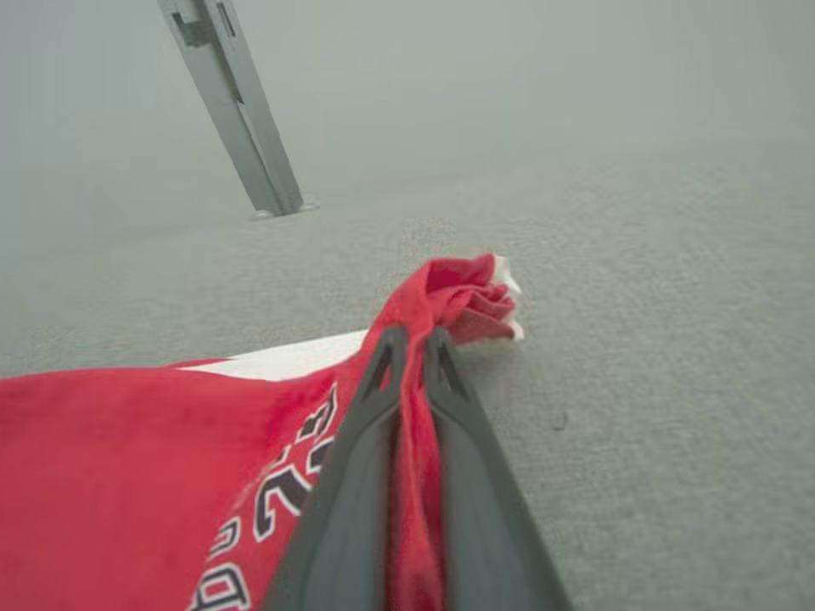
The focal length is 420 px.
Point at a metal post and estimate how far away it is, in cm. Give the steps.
Pixel: (232, 109)
Edges: (209, 114), (263, 90)
Size in pixels = sqrt((263 - 209)^2 + (114 - 90)^2) = 59 px
Actual size: about 8.1 cm
Depth = focal length * actual size / size in pixels = 420 * 8.1 / 59 = 57.7 cm
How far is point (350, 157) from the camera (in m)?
0.60
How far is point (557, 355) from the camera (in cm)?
17.9
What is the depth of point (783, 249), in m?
0.21
